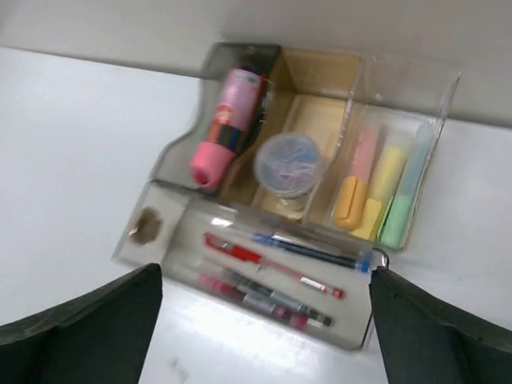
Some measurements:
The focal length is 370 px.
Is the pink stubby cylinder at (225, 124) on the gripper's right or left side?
left

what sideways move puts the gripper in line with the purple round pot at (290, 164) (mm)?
right: 14 millimeters

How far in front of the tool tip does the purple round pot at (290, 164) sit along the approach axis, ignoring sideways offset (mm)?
173 millimeters

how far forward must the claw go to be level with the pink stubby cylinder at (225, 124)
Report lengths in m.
0.234 meters

